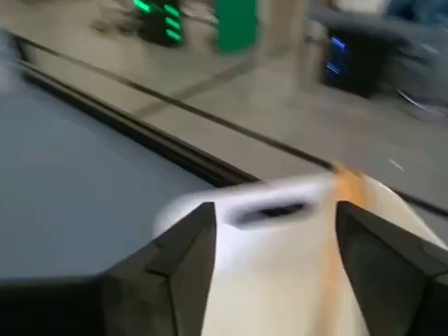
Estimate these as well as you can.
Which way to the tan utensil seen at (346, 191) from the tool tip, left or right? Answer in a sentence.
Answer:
With the gripper as reference, the tan utensil seen at (346, 191) sits to the right.
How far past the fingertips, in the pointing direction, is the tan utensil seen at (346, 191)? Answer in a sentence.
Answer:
Counting only the direction the gripper points, the tan utensil seen at (346, 191) is ahead of the jaw tips by 0.082 m.
